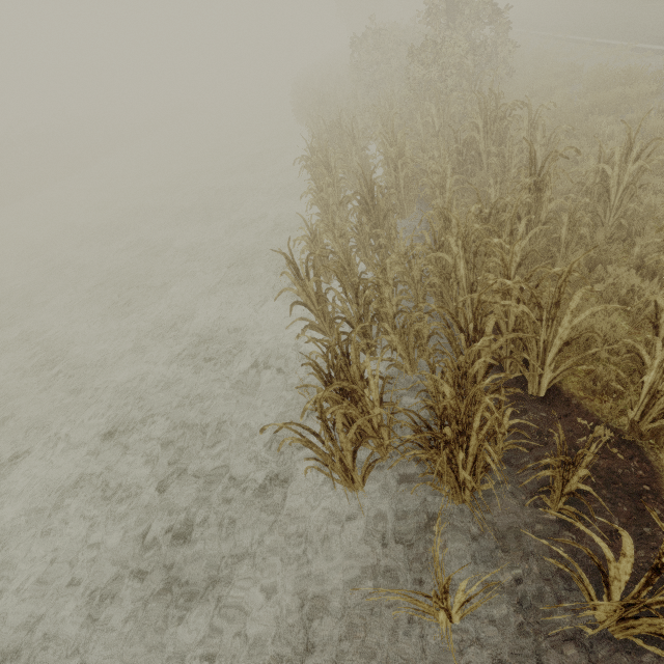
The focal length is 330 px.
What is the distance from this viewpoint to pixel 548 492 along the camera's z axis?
3.26 m

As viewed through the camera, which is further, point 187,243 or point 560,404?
point 187,243

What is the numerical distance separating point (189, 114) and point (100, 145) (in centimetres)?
2109

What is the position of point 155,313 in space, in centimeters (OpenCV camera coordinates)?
(-447, -46, 839)

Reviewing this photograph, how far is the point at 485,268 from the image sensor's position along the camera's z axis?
3953 mm

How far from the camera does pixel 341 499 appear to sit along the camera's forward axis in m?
3.84

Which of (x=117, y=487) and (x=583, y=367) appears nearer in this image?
(x=583, y=367)

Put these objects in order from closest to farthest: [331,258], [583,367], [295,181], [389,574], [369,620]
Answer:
1. [369,620]
2. [389,574]
3. [583,367]
4. [331,258]
5. [295,181]

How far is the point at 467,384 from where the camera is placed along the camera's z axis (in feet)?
10.0

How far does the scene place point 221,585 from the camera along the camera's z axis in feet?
11.7

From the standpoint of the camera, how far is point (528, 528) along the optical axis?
311cm

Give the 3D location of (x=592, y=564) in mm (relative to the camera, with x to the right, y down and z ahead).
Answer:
(2197, 1961, 2795)

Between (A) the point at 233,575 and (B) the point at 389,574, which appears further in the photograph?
(A) the point at 233,575

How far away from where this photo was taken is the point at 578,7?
21.2 m

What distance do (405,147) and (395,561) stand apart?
7330 mm

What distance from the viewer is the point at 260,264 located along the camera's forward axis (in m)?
8.80

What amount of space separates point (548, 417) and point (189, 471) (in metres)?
4.68

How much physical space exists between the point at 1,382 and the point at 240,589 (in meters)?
8.52

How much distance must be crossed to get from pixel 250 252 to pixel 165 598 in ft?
25.7

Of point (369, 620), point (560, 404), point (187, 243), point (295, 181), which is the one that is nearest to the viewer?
point (369, 620)

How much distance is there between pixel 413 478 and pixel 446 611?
4.65 feet

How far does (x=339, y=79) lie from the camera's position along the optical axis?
70.0ft
